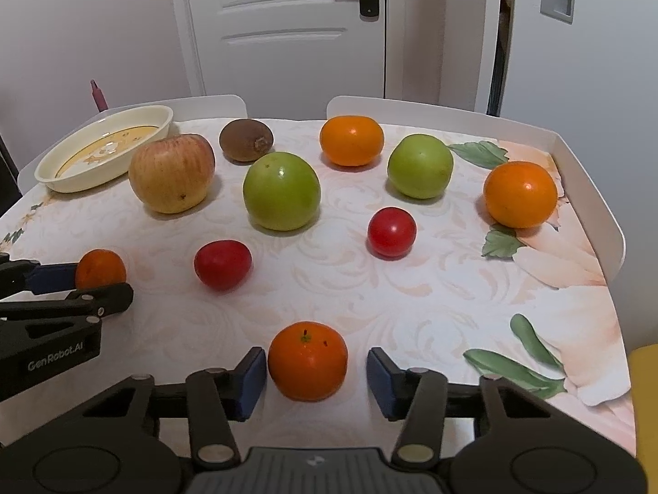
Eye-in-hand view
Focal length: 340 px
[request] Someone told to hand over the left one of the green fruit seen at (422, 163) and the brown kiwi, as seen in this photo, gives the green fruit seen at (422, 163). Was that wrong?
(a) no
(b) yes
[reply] b
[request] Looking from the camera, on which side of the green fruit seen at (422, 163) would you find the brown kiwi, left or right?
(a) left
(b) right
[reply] a
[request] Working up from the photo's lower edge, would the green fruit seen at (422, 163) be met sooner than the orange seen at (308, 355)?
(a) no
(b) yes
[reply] a
